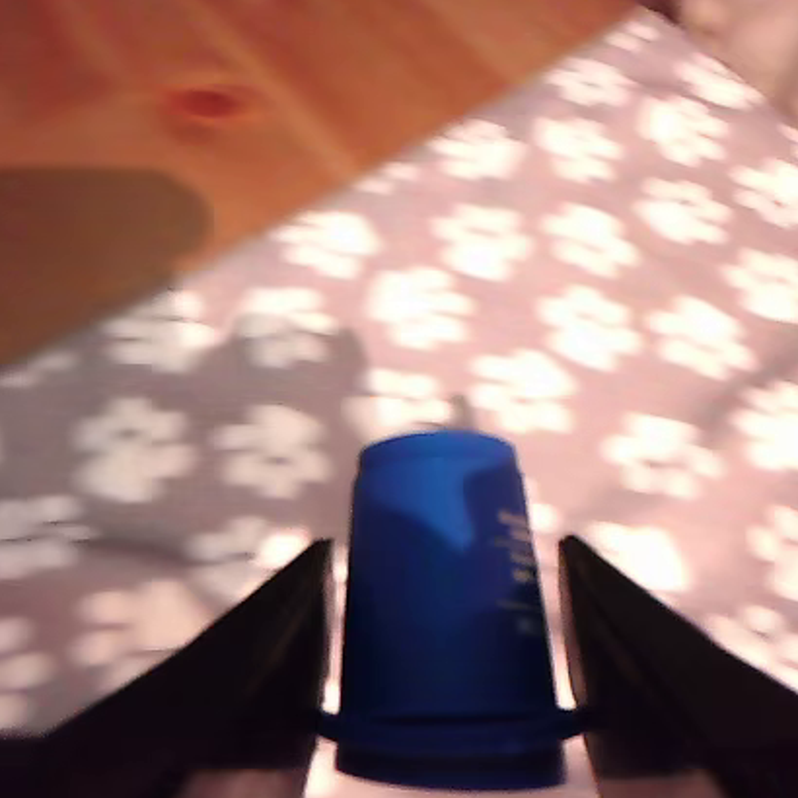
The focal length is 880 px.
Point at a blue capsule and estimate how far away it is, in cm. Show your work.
Pixel: (440, 633)
Endpoints: (440, 790), (490, 437)
Size in the image = sqrt((490 - 440)^2 + (790 - 437)^2) = 357 px
Physical size: about 4.3 cm
Distance from the camera = focal length * physical size / size in the image = 880 * 4.3 / 357 = 10.6 cm
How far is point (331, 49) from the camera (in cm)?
36.9
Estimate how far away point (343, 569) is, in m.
0.261
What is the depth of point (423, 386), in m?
0.294
